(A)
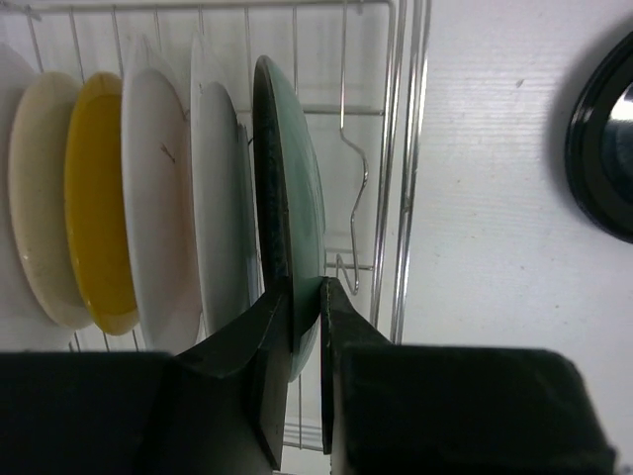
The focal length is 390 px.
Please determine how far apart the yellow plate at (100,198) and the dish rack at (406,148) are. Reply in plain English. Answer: Straight-line distance, the yellow plate at (100,198) to the dish rack at (406,148): 7.6 inches.
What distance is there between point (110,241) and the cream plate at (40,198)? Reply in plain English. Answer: Going straight from point (110,241) to the cream plate at (40,198) covers 1.3 inches.
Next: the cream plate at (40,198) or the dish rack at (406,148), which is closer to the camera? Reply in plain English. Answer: Looking at the cream plate at (40,198) and the dish rack at (406,148), what sits nearer the lens is the cream plate.
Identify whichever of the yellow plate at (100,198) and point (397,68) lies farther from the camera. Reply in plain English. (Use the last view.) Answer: Of the yellow plate at (100,198) and point (397,68), the more remote from the camera is point (397,68).
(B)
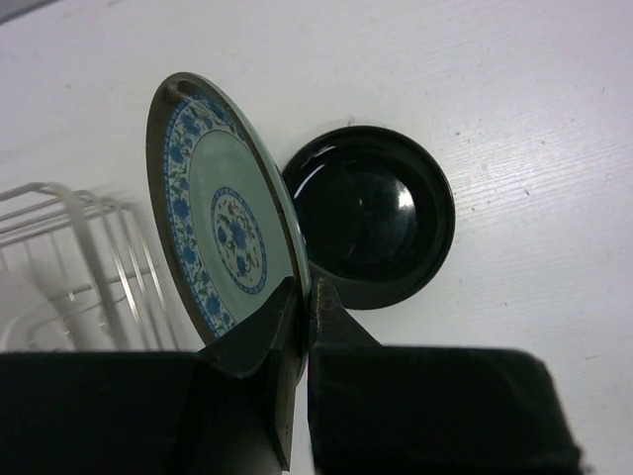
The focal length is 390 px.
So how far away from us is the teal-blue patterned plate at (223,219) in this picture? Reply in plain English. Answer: The range from the camera to the teal-blue patterned plate at (223,219) is 7.7 inches.
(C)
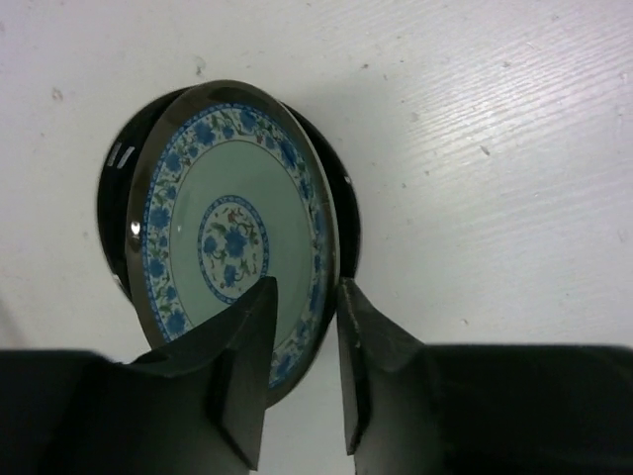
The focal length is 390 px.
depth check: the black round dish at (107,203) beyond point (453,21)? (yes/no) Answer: yes
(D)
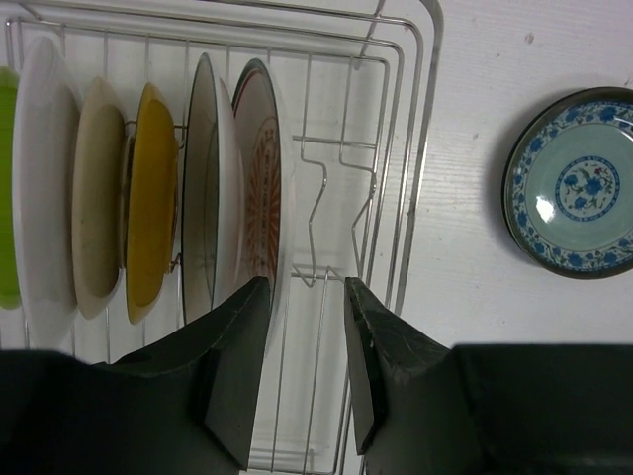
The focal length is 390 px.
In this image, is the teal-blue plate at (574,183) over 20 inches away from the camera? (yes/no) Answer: no
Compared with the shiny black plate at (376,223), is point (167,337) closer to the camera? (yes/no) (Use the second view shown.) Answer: no
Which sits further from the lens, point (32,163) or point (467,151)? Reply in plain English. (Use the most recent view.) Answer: Of point (467,151) and point (32,163), the more distant from the viewpoint is point (467,151).
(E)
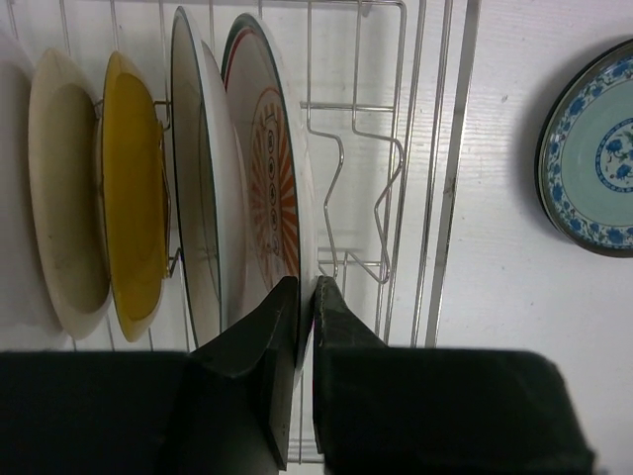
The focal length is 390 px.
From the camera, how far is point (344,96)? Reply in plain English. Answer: Point (344,96) appears at a camera distance of 10.7 inches.
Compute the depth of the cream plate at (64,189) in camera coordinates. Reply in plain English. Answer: The z-distance from the camera to the cream plate at (64,189) is 6.0 inches.
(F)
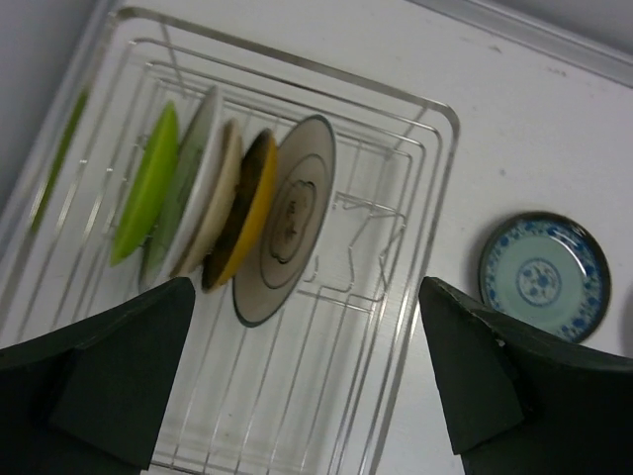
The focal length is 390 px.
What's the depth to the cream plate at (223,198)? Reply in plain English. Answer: The camera is separated from the cream plate at (223,198) by 10.6 inches.
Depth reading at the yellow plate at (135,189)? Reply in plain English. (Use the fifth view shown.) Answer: The camera depth at the yellow plate at (135,189) is 6.2 inches.
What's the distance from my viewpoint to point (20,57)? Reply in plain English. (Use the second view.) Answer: Relative to the camera, point (20,57) sits at a depth of 14.5 inches.
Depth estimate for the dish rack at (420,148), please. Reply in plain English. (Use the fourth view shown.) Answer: The camera is separated from the dish rack at (420,148) by 12.5 inches.
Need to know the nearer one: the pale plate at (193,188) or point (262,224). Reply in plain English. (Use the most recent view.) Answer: The pale plate at (193,188) and point (262,224) differ in depth, and the closer of them is the pale plate at (193,188).
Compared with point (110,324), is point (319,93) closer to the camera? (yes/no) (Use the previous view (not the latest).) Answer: yes
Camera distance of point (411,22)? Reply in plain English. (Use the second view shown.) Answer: Along the camera's viewing axis, point (411,22) is 12.1 inches out.
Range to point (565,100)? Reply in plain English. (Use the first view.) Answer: From where the picture was taken, point (565,100) is about 9.6 inches away.
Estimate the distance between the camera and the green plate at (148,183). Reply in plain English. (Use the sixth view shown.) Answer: From where the picture was taken, the green plate at (148,183) is about 10.7 inches away.
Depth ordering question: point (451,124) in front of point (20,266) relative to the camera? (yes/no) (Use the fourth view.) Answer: no
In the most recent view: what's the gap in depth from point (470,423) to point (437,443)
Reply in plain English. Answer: Taking point (470,423) as the reference, point (437,443) is farther away by 11.9 inches.
